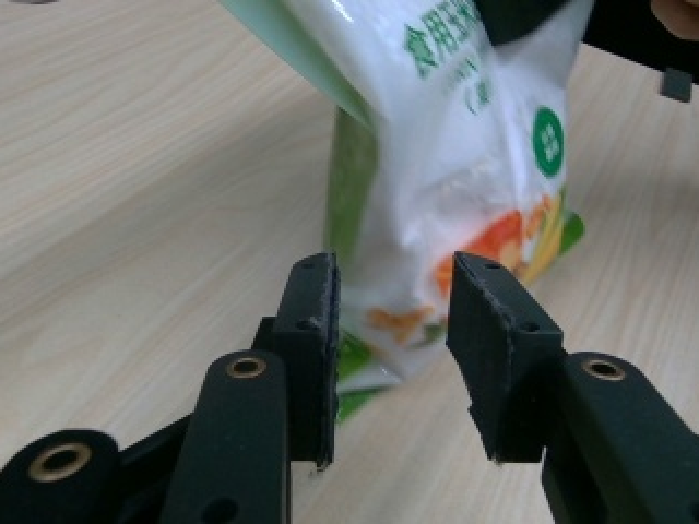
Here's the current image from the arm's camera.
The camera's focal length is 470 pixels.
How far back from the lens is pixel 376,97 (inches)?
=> Approximately 4.7in
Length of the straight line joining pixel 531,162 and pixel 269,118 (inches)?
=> Approximately 6.6in
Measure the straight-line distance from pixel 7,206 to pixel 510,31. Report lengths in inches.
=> Approximately 8.9in
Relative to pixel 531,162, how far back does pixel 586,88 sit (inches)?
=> Approximately 7.0in
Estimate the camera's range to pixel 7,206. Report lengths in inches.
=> Approximately 8.6in
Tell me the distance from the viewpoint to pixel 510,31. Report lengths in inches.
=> Approximately 6.0in
